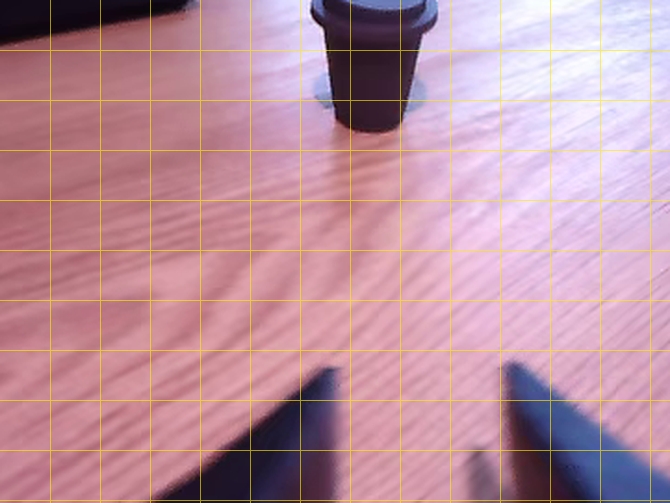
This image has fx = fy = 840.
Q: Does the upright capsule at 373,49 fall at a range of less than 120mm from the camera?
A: no
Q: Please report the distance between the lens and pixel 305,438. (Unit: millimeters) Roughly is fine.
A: 108mm
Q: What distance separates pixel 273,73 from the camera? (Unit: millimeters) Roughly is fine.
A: 282mm
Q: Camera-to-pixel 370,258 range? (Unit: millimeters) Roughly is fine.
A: 210mm
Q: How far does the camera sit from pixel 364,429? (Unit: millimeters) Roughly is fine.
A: 170mm
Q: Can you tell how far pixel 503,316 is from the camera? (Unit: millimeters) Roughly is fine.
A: 196mm
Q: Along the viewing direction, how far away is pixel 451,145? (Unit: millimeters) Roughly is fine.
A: 251mm
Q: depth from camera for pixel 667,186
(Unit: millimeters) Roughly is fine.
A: 236mm
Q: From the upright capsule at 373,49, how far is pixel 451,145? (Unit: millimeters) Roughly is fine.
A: 40mm
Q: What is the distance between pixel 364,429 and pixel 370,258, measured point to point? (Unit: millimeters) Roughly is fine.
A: 52mm
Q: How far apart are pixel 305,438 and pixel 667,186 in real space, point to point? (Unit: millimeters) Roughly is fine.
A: 167mm
